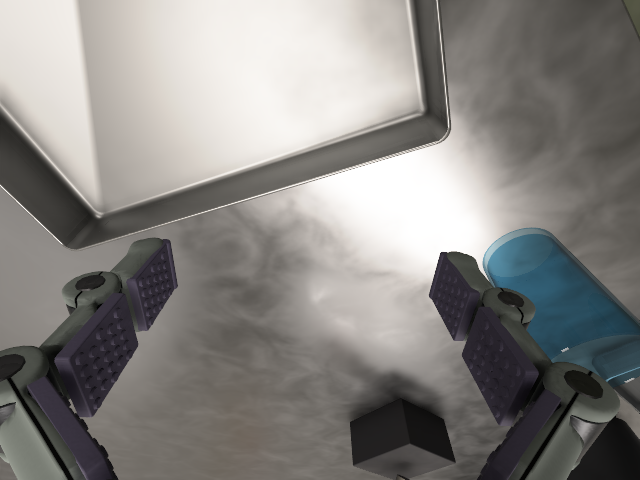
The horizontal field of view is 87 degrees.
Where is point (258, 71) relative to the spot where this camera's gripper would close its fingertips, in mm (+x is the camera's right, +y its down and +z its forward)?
(-39, -133, 104)

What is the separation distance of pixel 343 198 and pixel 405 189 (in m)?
0.06

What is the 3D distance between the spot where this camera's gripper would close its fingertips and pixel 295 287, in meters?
0.25

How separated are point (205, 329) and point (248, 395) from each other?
177 millimetres

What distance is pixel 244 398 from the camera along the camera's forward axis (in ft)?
1.81

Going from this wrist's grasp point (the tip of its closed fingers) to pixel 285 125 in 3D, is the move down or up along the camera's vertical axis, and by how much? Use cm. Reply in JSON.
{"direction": "up", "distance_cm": 10.2}

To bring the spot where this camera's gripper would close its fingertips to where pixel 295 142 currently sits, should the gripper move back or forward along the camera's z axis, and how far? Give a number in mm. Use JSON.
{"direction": "forward", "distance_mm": 137}

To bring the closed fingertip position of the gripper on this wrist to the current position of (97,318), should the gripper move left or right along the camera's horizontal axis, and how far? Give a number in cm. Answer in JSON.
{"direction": "left", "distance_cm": 5.4}

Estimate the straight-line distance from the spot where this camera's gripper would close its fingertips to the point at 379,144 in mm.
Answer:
147

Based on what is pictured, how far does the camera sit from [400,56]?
0.24 metres

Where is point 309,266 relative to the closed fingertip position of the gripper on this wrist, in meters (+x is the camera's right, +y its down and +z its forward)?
(-0.006, 0.018, 0.229)

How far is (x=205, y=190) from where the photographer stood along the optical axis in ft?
0.96

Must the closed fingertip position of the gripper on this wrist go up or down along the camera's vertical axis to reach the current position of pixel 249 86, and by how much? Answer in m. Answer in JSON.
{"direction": "up", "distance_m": 0.125}

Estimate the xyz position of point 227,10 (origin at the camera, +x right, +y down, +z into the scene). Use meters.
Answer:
(-0.060, -0.150, 0.220)

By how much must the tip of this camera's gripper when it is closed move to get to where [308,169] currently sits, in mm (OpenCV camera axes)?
(-3, -65, 118)

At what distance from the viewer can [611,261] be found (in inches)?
14.42

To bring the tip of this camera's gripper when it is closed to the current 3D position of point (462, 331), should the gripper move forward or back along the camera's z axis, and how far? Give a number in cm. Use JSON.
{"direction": "back", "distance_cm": 2.0}

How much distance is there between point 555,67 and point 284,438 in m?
0.69

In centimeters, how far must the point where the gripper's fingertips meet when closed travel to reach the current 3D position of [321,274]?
23.8

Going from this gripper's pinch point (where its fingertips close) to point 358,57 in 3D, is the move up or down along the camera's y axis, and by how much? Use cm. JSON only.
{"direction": "up", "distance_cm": 14.0}
